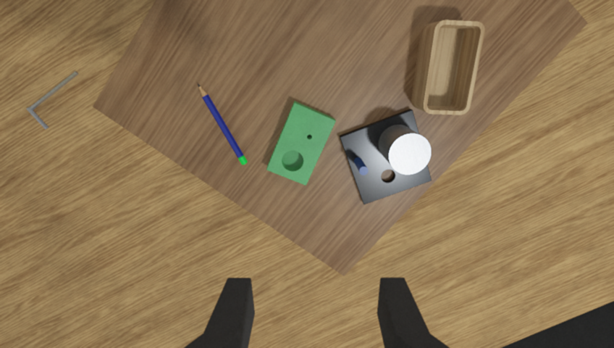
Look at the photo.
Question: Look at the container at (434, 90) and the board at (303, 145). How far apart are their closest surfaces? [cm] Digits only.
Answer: 8.4

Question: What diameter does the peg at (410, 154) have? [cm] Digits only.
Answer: 4.1

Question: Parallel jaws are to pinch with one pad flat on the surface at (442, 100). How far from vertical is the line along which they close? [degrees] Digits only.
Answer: 0

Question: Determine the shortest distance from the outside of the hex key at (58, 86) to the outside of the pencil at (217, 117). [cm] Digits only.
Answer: 12.0

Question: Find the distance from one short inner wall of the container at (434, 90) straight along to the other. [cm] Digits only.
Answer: 7.7

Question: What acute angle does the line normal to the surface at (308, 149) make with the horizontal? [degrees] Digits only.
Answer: 90

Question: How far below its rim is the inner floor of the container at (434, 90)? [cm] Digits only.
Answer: 3.3

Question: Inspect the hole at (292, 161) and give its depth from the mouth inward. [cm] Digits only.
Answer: 1.3

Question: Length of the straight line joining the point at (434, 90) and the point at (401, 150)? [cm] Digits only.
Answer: 8.5

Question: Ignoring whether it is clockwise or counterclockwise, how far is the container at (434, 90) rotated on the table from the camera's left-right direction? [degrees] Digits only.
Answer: 88

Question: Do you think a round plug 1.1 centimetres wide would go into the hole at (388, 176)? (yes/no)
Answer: yes

